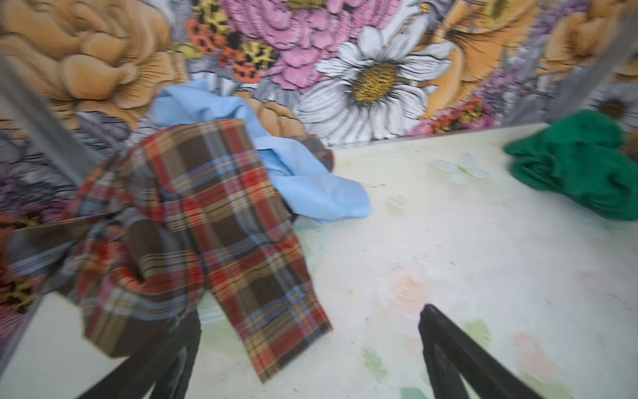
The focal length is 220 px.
The photo places the spot at (175,69) at a depth of 16 in.
The distance from the spot at (192,168) to the spot at (212,240) is 4 in.
The photo places the spot at (332,313) at a depth of 12 in.
In terms of distance to the camera, between the spot at (482,113) and the spot at (168,29) the larger belongs to the spot at (482,113).
The vector from the spot at (258,201) to the spot at (482,113) has a length of 25 in.
As far as I can tell, the spot at (192,168) is 12 in from the camera.
Along the camera's viewing axis, the spot at (212,240) is 13 in out.
The range from the camera to the spot at (258,201) is 13 in.
